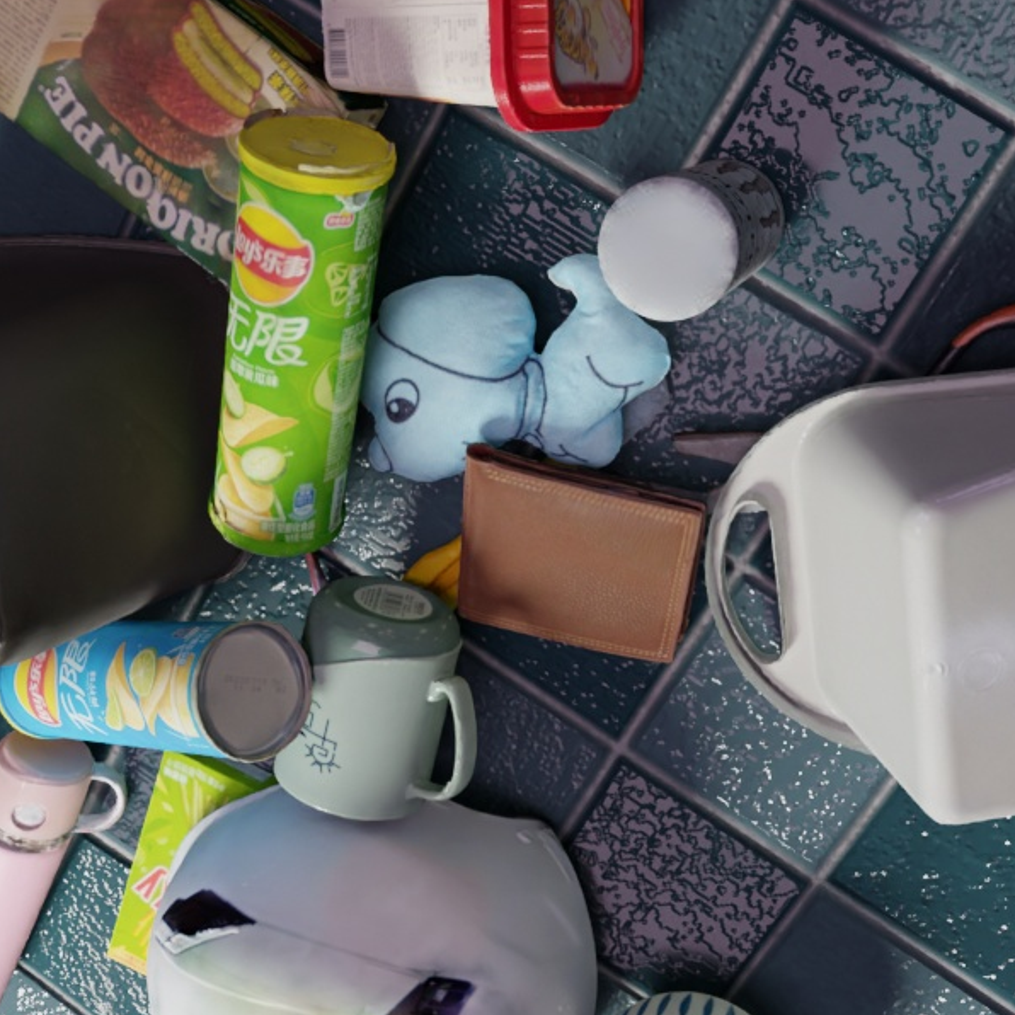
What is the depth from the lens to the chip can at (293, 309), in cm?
76.1
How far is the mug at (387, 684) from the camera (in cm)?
80.9
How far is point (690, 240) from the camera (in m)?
0.659
